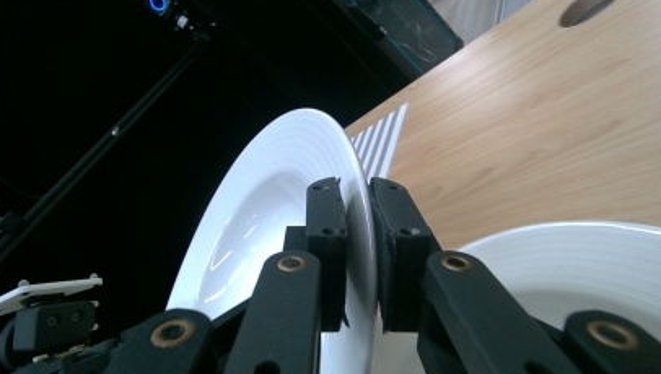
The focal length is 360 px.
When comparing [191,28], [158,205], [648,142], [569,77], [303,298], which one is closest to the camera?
[303,298]

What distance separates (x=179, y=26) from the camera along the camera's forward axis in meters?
1.353

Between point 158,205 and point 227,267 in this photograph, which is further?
point 158,205

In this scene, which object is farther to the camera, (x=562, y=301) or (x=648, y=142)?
(x=648, y=142)

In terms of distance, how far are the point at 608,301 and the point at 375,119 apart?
17.85 inches

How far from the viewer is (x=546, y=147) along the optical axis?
25.5 cm

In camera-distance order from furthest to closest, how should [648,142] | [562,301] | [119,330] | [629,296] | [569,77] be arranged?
[119,330] > [569,77] > [648,142] > [562,301] > [629,296]

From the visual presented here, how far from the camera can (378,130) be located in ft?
1.695

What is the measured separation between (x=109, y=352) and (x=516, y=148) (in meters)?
0.315

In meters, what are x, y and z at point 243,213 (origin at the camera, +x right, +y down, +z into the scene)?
(-0.056, 0.017, 0.225)

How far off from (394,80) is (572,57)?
1.265 m

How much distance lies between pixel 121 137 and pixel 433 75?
3.512ft

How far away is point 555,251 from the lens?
0.502 feet

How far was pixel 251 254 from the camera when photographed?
8.67 inches

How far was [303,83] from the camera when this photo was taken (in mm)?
1545

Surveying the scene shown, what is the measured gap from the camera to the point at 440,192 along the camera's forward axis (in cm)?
31.7

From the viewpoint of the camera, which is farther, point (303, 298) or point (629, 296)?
point (629, 296)

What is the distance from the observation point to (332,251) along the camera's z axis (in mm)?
78

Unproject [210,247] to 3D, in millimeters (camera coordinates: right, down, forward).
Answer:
(-81, 41, 238)

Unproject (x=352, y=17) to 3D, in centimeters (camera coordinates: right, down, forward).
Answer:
(8.6, -67.5, 139.8)

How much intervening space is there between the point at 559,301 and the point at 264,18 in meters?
1.477

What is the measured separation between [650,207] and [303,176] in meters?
0.175

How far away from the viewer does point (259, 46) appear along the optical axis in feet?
4.806
